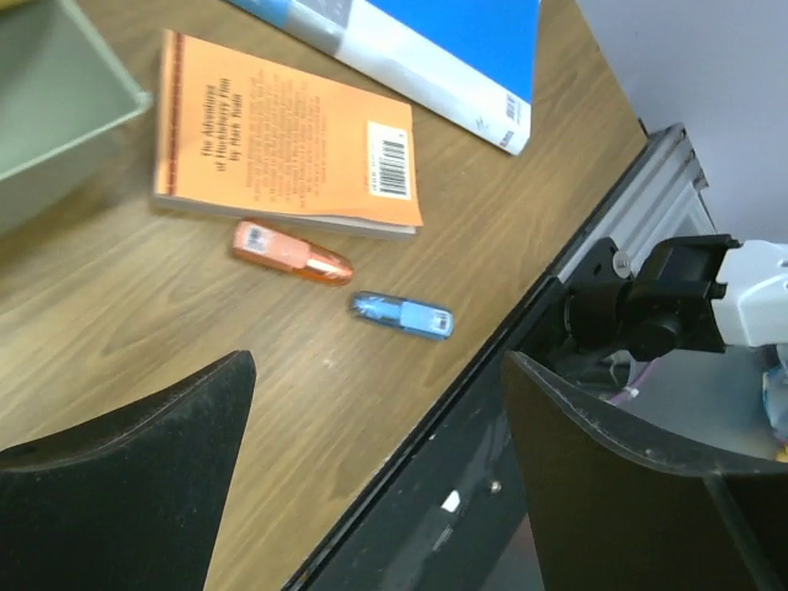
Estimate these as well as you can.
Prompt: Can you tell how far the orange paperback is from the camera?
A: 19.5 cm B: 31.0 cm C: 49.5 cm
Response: B

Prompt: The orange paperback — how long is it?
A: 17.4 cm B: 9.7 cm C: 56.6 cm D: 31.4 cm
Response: A

